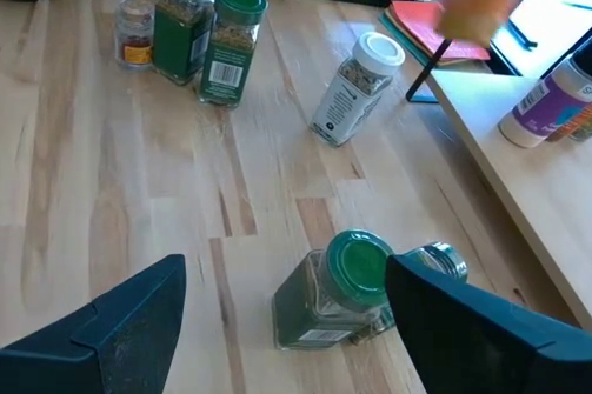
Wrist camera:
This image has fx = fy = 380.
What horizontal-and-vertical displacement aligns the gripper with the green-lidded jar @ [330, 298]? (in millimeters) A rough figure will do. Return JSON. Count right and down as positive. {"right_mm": 31, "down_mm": 63}
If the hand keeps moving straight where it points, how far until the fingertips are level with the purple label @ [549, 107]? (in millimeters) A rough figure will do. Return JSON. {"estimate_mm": 298}
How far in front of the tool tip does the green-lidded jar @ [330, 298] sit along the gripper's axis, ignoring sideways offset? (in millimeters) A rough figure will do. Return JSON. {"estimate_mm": 79}
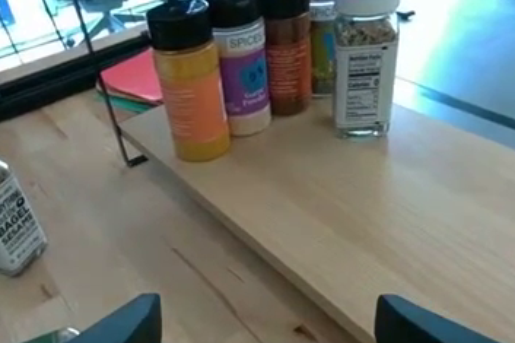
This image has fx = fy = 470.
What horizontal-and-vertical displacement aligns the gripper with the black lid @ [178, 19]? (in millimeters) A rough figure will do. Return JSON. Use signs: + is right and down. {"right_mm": -43, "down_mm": -78}
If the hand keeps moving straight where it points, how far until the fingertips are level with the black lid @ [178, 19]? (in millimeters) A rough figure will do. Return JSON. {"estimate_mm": 241}
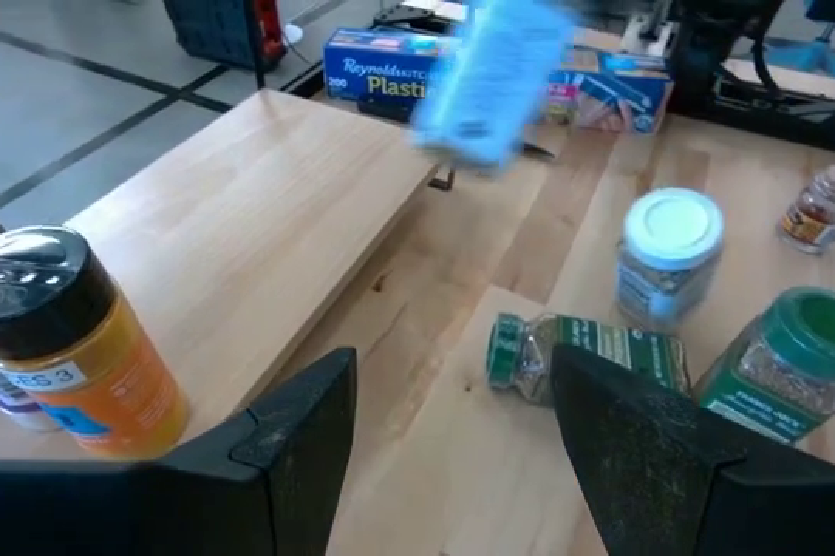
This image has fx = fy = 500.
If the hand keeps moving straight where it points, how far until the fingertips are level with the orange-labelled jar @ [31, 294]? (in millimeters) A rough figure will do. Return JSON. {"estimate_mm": 48}
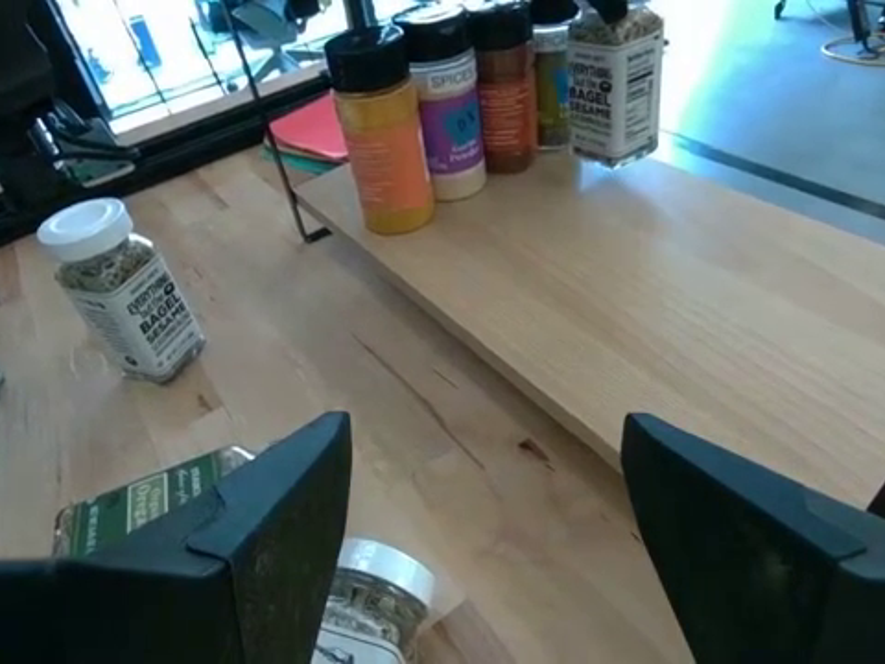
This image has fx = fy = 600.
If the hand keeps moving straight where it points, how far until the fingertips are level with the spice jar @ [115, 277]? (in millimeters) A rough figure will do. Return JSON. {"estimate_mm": 215}
